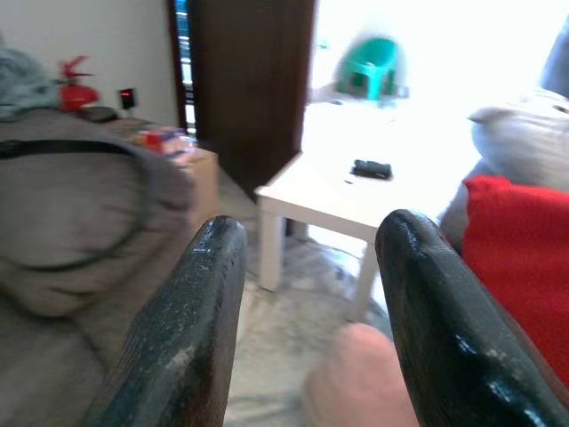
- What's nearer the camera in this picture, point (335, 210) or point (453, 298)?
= point (453, 298)
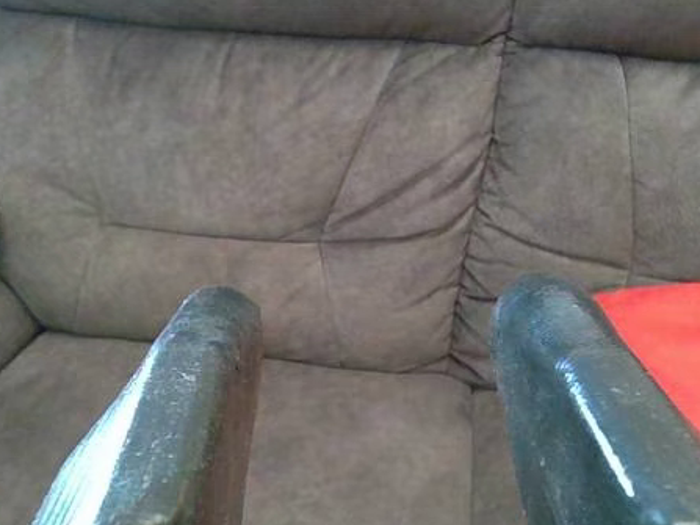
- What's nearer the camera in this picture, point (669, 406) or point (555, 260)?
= point (669, 406)
